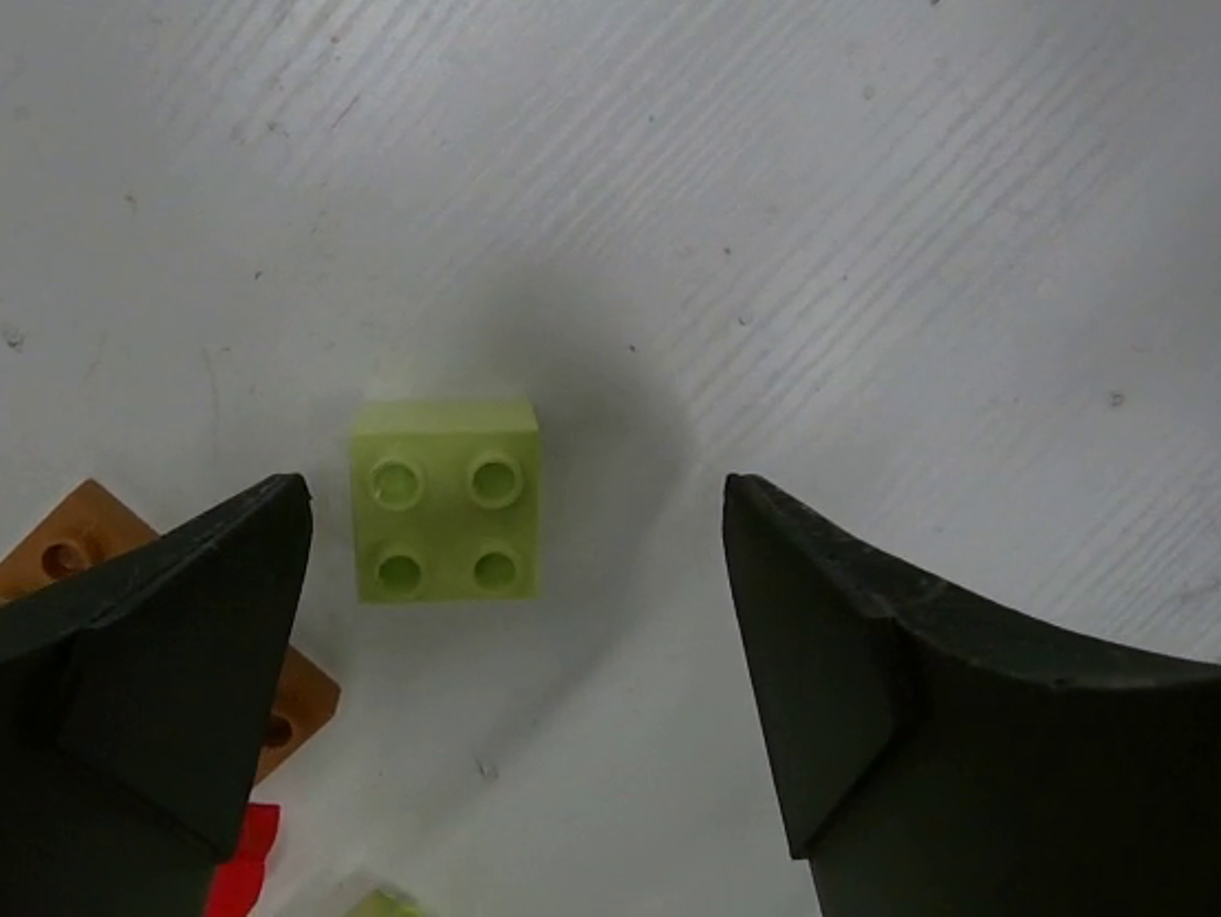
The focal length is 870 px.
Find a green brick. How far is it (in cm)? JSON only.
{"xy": [446, 475], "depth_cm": 14.3}
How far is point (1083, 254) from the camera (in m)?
0.16
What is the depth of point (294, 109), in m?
0.14
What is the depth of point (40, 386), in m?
0.15
